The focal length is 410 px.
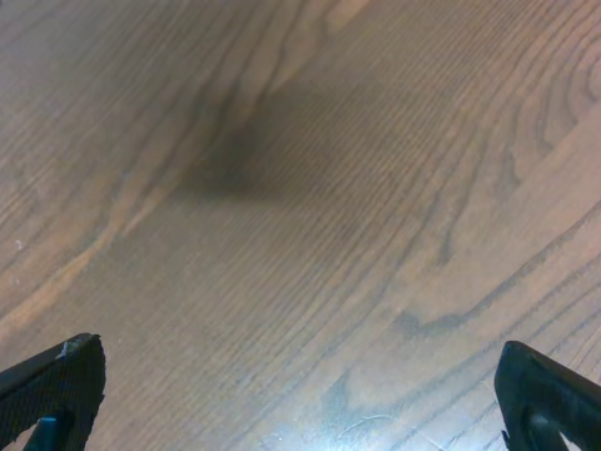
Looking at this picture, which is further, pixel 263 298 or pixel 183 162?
pixel 183 162

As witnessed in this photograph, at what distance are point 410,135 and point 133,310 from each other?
0.780ft

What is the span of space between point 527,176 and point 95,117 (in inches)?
13.00

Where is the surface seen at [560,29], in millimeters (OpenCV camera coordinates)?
(197, -149, 308)

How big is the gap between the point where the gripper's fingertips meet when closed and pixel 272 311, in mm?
191

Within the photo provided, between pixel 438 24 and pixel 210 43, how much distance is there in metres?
0.18

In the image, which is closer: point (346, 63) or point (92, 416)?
point (92, 416)

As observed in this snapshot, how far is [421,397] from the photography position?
269mm

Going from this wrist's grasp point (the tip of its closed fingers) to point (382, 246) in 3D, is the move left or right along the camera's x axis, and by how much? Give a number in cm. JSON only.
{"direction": "right", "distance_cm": 5.9}

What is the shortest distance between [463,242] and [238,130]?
183 millimetres

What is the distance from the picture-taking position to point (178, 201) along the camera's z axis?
30.2 centimetres

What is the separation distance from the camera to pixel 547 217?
0.934ft

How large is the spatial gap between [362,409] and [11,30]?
0.41m

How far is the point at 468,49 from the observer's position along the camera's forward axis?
12.17 inches

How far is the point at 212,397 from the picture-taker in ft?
0.91

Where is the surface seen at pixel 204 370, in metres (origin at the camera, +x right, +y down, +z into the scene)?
(-0.066, 0.100, 0.280)

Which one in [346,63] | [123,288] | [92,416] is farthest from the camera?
[346,63]

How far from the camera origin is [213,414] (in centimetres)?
27.4

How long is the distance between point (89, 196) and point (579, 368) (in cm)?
36.6

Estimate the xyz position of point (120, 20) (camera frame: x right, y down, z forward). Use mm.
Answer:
(-150, -171, 334)

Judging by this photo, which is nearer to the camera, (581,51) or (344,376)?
(344,376)

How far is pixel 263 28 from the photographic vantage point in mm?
323

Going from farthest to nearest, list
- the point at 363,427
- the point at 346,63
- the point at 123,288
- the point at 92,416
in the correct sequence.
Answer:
the point at 346,63
the point at 123,288
the point at 363,427
the point at 92,416

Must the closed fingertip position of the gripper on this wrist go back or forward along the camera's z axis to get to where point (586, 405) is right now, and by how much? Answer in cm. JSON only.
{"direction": "back", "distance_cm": 2.8}

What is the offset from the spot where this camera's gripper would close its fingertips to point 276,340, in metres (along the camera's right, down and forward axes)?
(-0.016, 0.045, 0.185)

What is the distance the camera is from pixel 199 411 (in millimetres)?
275

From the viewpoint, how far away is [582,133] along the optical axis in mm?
293
